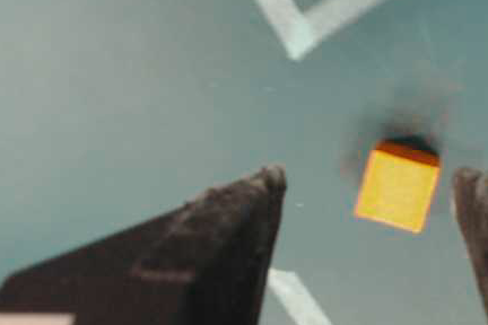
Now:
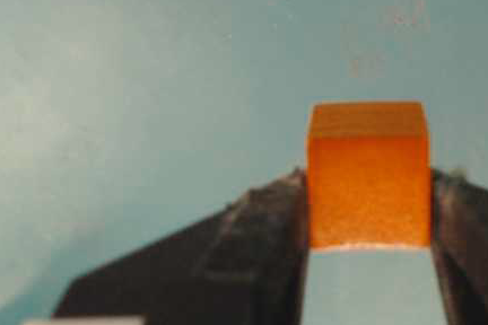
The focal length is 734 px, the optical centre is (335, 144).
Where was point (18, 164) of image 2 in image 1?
out of view
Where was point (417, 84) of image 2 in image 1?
hidden
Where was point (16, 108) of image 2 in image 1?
out of view
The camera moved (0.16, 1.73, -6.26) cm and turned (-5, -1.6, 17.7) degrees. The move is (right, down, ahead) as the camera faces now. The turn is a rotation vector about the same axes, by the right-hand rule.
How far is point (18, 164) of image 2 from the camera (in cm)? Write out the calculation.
In image 1: out of view, so can't triangulate
Estimated depth ≈ 42.1 cm
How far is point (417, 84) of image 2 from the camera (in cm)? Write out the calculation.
In image 1: hidden, so can't triangulate
Estimated depth ≈ 37.5 cm
